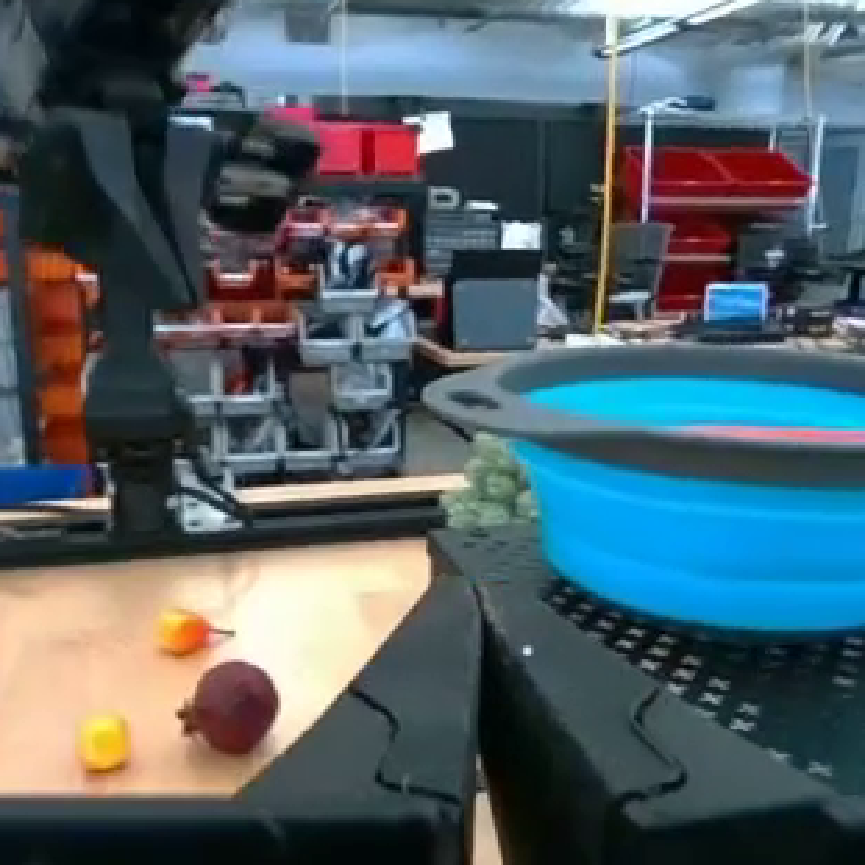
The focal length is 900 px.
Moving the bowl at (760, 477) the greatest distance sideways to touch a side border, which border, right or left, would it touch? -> Left.
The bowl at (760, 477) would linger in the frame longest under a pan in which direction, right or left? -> Right.
